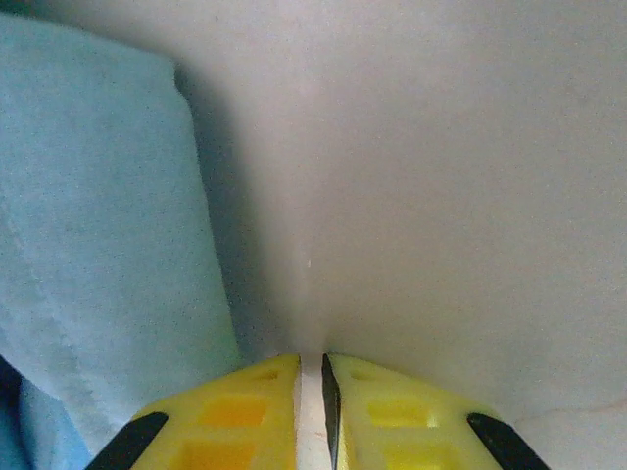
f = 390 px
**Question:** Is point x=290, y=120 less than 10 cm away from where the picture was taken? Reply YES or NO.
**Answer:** YES.

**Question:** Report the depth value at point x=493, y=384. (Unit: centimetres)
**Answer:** 6.9 cm, roughly.

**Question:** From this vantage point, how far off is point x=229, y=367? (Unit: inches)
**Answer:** It's about 3.3 in away.

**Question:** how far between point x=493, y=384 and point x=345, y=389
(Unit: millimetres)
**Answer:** Looks like 27 mm.

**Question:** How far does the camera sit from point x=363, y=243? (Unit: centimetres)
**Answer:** 6.7 cm from the camera.

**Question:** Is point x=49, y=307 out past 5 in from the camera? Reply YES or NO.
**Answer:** NO.

